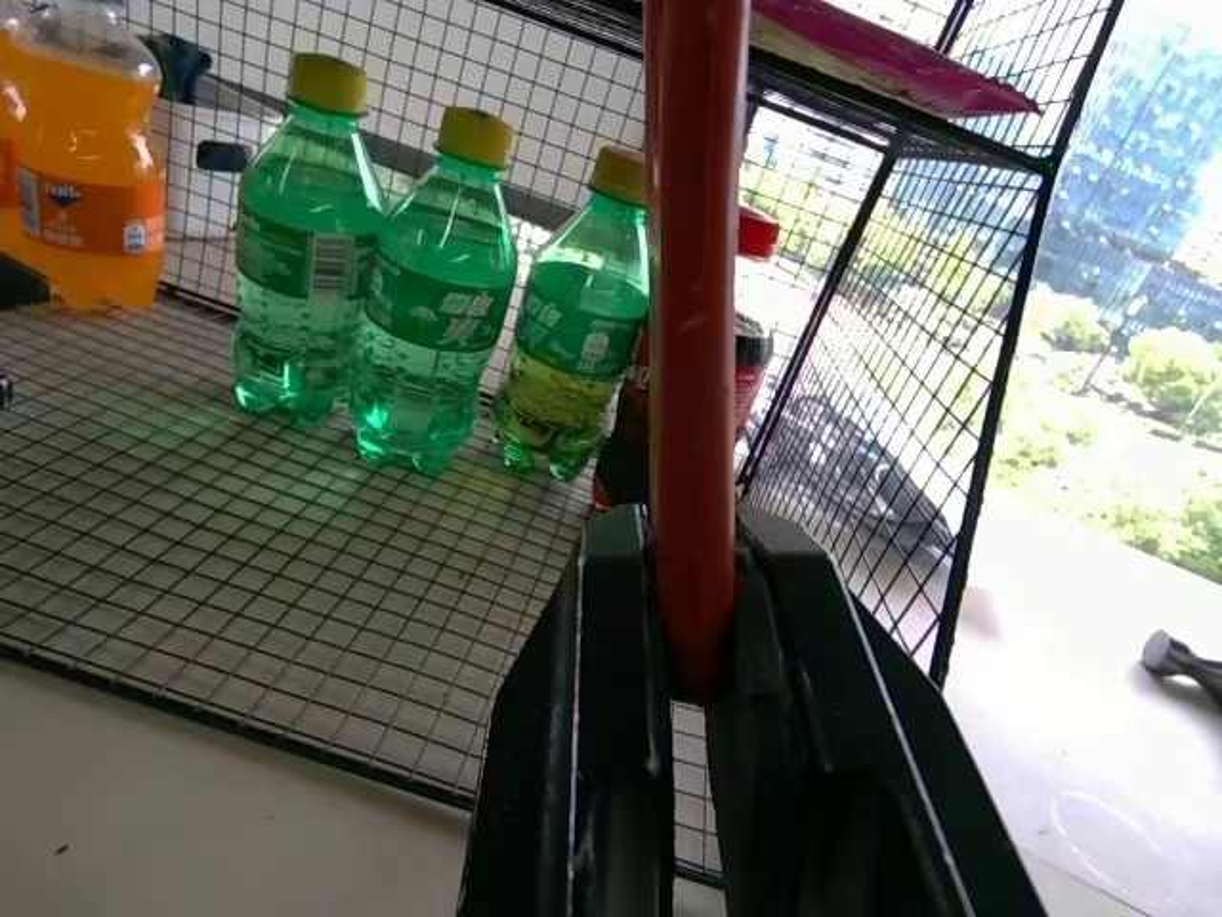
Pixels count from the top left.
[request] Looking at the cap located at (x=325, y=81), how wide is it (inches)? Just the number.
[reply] 0.8
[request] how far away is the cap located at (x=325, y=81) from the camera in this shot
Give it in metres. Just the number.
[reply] 0.296
